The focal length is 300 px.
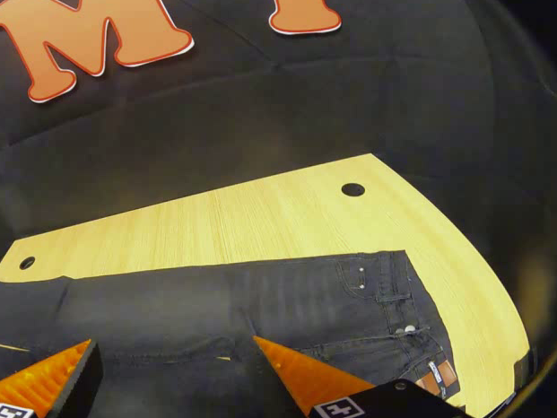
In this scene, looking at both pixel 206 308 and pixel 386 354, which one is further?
pixel 206 308

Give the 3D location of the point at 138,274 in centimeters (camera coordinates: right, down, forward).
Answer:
(-25.6, 14.4, 47.9)

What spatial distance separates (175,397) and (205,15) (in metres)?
0.698

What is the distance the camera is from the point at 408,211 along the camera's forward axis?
1.996ft

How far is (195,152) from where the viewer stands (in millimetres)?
638

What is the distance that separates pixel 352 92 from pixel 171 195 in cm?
56.6

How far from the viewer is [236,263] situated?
0.499 metres

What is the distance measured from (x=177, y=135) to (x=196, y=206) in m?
0.210

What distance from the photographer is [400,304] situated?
0.381 meters

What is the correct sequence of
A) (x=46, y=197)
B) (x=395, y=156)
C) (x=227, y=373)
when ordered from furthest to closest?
(x=395, y=156) > (x=46, y=197) > (x=227, y=373)

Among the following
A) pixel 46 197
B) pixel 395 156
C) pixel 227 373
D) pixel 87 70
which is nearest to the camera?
pixel 227 373

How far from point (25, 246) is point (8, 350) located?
1.476ft

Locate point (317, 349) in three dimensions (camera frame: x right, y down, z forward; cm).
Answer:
(6.6, 19.7, 33.2)

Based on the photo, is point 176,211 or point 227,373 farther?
point 176,211

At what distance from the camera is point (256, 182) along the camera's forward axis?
77.2cm

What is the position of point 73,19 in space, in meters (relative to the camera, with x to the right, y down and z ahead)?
(-0.314, -0.412, 0.313)

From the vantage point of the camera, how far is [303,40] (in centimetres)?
53.1

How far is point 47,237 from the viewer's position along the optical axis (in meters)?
0.621

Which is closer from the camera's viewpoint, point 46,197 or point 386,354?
point 386,354

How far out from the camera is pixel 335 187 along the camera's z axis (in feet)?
2.359

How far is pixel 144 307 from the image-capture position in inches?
15.91

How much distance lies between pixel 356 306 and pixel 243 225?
31.7 centimetres

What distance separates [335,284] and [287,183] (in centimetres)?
38.2
